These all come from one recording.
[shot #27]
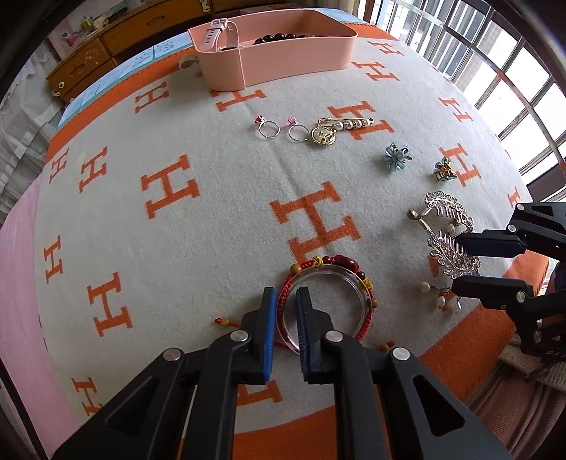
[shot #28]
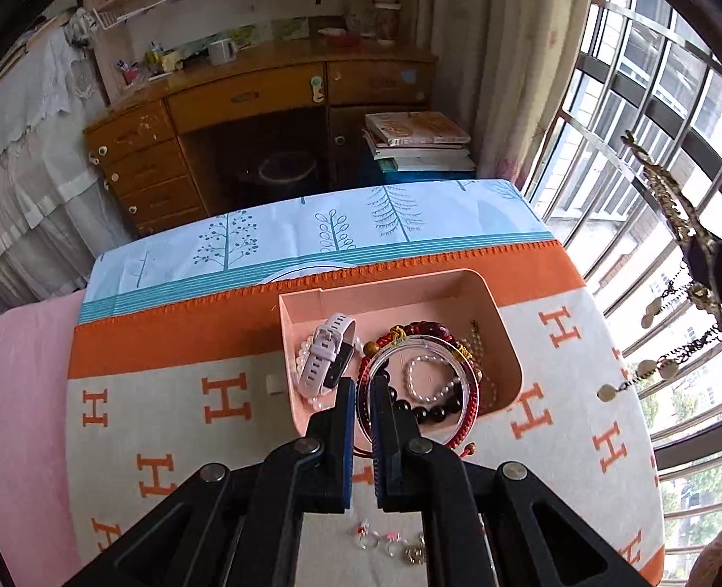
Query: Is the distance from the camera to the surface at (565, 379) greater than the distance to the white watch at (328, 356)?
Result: yes
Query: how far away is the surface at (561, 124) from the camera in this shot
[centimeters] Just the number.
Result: 62.4
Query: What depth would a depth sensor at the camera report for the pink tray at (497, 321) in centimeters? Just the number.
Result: 23.8
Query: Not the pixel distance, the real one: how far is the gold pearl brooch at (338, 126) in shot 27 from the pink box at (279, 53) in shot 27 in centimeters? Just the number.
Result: 9.5
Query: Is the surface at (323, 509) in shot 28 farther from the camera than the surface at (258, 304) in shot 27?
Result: no
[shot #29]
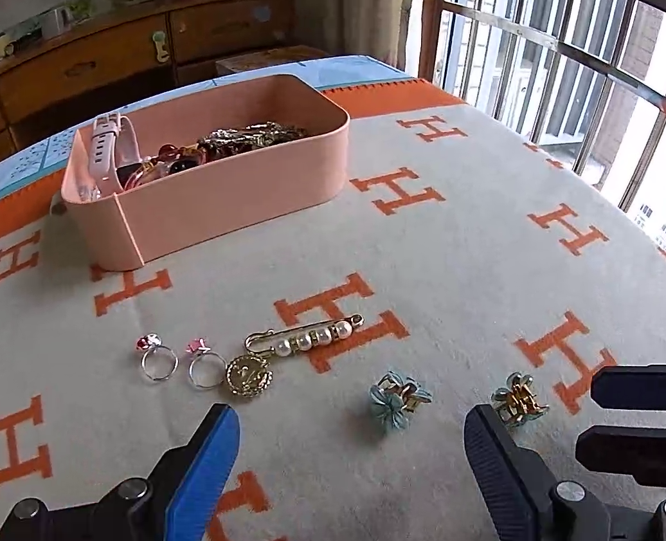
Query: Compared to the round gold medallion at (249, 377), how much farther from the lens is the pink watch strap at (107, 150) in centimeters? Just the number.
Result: 5.7
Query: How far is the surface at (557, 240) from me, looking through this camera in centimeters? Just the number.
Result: 22.3
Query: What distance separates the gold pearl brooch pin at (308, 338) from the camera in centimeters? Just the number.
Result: 16.5
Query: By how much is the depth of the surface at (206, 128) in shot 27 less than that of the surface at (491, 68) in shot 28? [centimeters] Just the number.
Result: 37.8
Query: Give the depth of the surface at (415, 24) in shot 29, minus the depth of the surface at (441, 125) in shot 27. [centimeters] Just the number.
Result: 47.9
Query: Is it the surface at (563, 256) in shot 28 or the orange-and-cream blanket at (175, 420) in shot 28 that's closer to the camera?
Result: orange-and-cream blanket at (175, 420) in shot 28
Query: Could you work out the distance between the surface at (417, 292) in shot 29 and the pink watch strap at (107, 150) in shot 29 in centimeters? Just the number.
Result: 20.3
